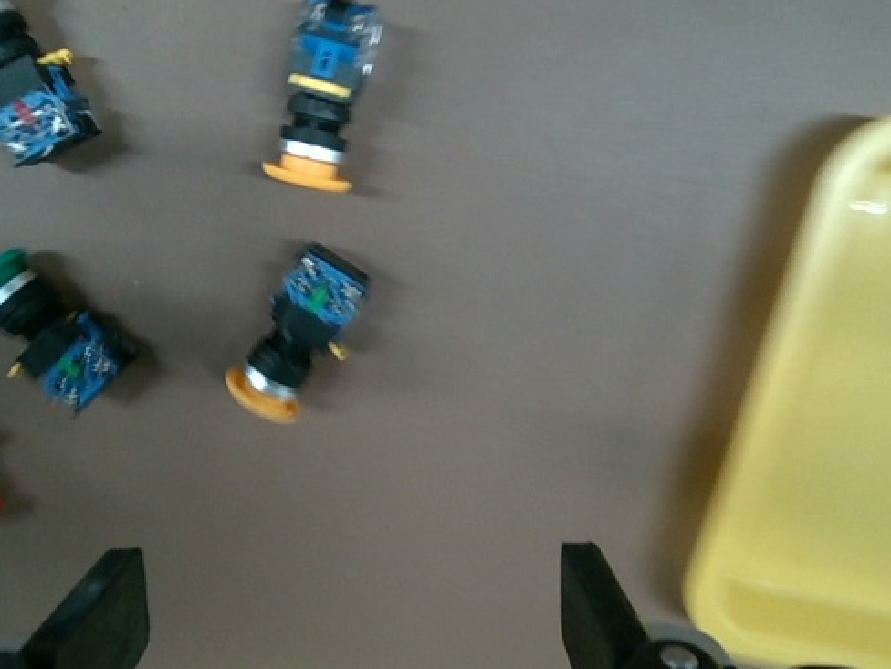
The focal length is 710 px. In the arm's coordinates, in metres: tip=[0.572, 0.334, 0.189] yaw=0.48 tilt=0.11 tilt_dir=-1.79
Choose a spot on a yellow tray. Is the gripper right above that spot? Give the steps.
Yellow tray: pixel (871, 426)
Spot straight below the gripper: (402, 345)
Offset right in the image ≈ 0.229 m
Offset up in the image ≈ -0.040 m
Image right, in the arm's axes = (cos(yaw), sin(yaw)) = (cos(0.48), sin(0.48)) = (0.887, 0.462)
Image up, in the arm's axes = (-sin(yaw), cos(yaw)) = (-0.462, 0.887)
Move = offset right × image right + offset up × image up = 0.229 × (0.887, 0.462) + (-0.040) × (-0.462, 0.887) = (0.222, 0.070) m
New position = tip + move = (0.572, 0.334) + (0.222, 0.070) = (0.794, 0.404) m
Distance to move = √(0.222² + 0.070²) = 0.233 m
Lined up (within 0.02 m)? 0.233 ≥ 0.02, so no
